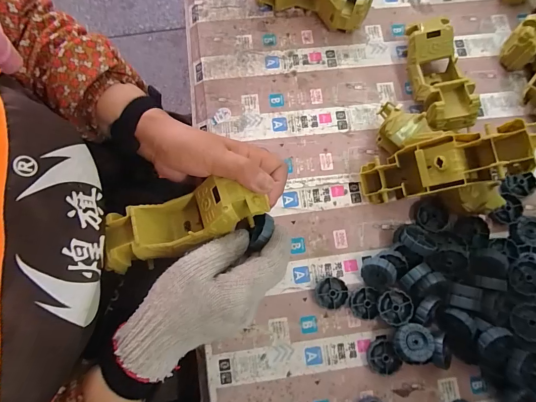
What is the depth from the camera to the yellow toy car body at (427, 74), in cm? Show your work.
Edges: (420, 22), (458, 130)
Physical span across the view: about 14.6 cm
Apparent span = sqrt((458 - 420)^2 + (130 - 22)^2) = 114 px
Focal length: about 310 px
Distance = focal length * physical span / apparent span = 310 * 14.6 / 114 = 39.7 cm
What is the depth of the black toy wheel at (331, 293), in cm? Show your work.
Edges: (313, 293), (348, 293)
Physical span across the view: about 4.2 cm
Apparent span = 348 - 313 = 35 px
Distance = focal length * physical span / apparent span = 310 * 4.2 / 35 = 37.2 cm
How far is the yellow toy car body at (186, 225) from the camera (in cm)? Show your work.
Edges: (104, 257), (268, 198)
Physical span across the view: about 17.1 cm
Apparent span = sqrt((268 - 104)^2 + (257 - 198)^2) = 174 px
Distance = focal length * physical span / apparent span = 310 * 17.1 / 174 = 30.5 cm
